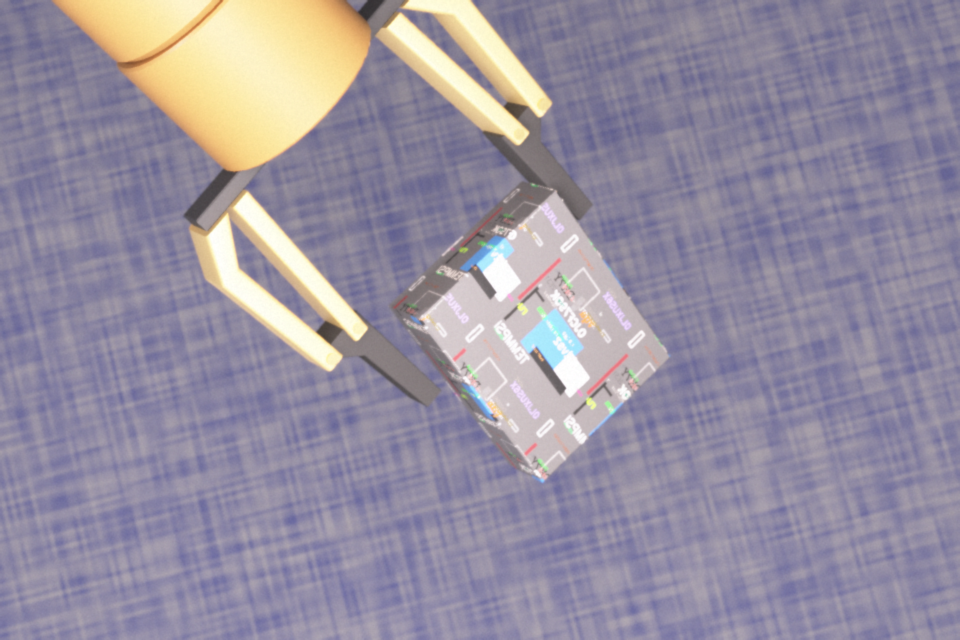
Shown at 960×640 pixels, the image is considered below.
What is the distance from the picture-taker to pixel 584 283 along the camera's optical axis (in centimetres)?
77.2

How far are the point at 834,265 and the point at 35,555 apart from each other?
0.464m

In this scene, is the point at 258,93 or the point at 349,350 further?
the point at 349,350

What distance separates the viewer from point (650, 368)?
2.606 feet

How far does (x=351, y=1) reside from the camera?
43.75 inches

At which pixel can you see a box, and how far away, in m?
(531, 329), 0.765 m

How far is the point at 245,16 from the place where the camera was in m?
0.662

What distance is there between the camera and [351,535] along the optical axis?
1.071 metres

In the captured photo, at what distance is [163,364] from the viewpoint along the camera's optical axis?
1083 mm

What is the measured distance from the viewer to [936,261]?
1092 mm

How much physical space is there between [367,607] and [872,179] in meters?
0.364

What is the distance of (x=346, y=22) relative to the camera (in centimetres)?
69.1

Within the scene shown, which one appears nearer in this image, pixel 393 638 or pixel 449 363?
pixel 449 363

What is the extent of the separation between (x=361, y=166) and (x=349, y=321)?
378mm

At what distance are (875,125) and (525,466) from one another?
41.2 centimetres

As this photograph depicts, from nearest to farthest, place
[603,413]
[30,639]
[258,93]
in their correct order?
[258,93]
[603,413]
[30,639]

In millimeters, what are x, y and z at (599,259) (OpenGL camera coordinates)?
(47, 24, -773)

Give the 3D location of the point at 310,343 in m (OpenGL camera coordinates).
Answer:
(-0.062, -0.009, -0.726)
